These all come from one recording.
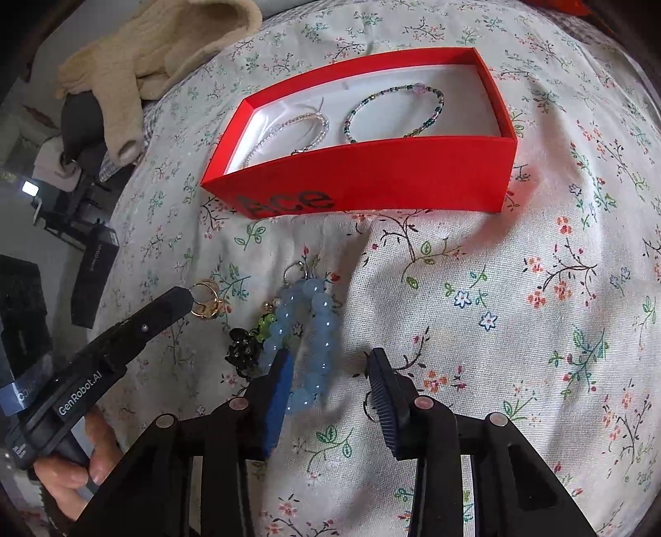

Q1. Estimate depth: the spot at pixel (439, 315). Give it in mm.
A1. 117

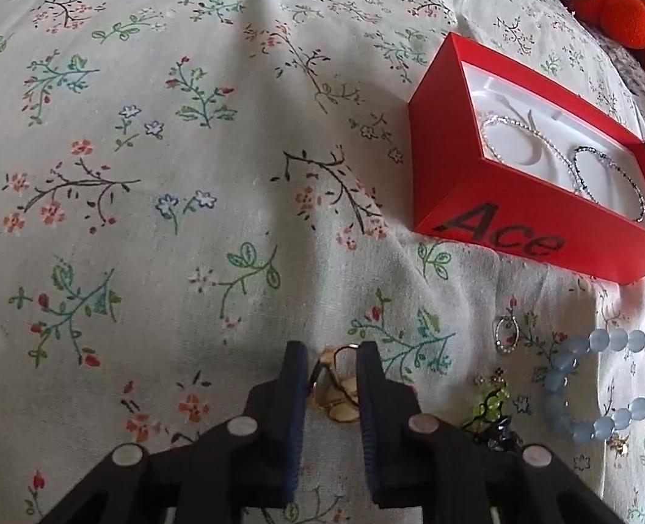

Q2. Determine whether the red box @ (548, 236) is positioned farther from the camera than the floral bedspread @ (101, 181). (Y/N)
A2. Y

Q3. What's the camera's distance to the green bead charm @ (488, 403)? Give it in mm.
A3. 140

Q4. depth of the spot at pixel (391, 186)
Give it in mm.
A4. 175

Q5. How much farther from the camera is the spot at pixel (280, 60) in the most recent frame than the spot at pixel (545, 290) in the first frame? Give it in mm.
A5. 74

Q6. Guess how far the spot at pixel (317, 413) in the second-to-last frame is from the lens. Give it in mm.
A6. 125

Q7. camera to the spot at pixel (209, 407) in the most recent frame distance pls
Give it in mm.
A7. 115

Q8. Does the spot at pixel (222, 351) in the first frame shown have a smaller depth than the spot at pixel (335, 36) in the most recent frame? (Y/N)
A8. Y

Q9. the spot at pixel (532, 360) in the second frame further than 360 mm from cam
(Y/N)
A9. N

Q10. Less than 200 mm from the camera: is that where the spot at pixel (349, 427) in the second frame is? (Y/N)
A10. Y

